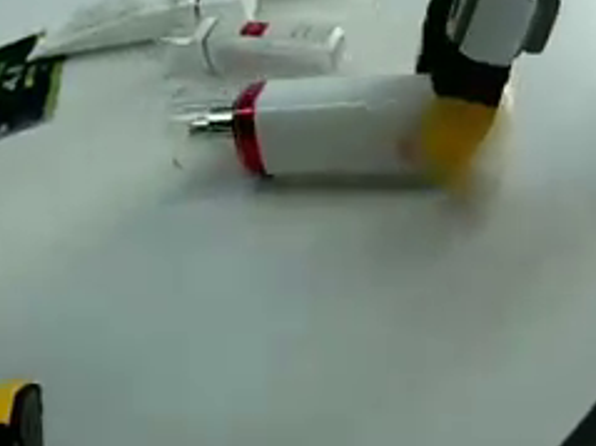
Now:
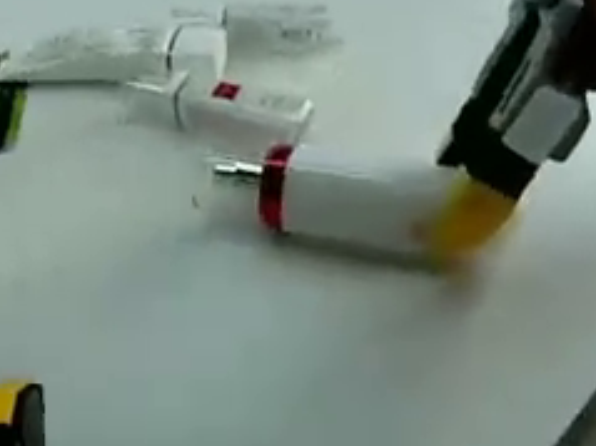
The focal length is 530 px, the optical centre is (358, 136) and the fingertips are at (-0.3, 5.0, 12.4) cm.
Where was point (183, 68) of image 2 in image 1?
[210, 16]
